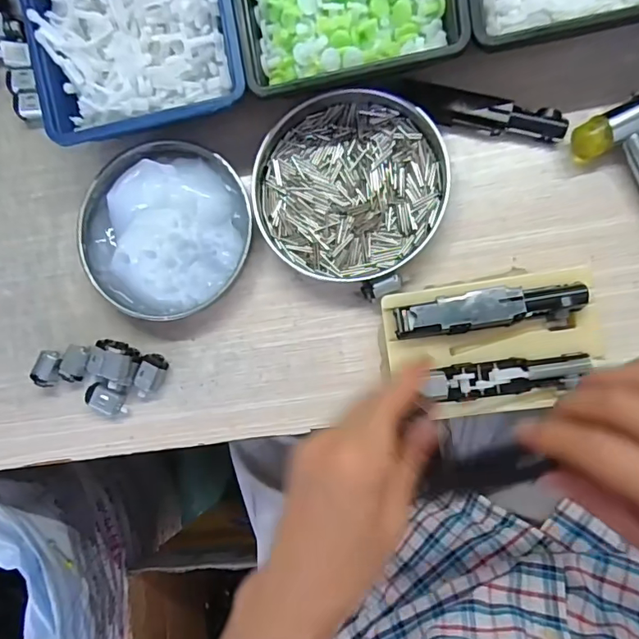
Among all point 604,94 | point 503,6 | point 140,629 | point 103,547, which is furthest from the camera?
point 140,629

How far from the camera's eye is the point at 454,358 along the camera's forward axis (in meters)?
0.339

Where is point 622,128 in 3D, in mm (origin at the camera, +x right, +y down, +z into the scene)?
(198, -123, 344)

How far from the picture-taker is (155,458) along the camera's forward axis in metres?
0.897

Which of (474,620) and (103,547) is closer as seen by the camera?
(474,620)

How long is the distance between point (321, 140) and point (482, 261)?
14.8cm

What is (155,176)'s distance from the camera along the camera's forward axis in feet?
1.215

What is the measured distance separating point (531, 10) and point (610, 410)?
0.251m

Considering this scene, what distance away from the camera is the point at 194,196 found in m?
0.365

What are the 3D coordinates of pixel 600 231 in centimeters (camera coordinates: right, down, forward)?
(19.4, -5.9, 35.6)

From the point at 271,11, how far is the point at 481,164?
0.178m

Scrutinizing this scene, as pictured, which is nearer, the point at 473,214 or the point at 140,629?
the point at 473,214

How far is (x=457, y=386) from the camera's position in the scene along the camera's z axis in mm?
335

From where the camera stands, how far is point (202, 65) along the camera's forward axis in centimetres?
37.1

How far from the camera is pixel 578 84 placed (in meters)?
0.370

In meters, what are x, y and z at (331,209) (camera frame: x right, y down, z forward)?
(0.008, -0.079, 0.374)

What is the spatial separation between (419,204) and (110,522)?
548 mm

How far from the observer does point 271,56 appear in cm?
35.7

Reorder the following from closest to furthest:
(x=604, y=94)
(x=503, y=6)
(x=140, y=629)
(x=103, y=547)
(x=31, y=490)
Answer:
(x=503, y=6), (x=604, y=94), (x=31, y=490), (x=103, y=547), (x=140, y=629)

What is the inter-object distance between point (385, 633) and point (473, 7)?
0.440 meters

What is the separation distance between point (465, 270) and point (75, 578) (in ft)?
1.418

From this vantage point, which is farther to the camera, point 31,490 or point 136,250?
point 31,490

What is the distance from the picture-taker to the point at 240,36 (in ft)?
1.131
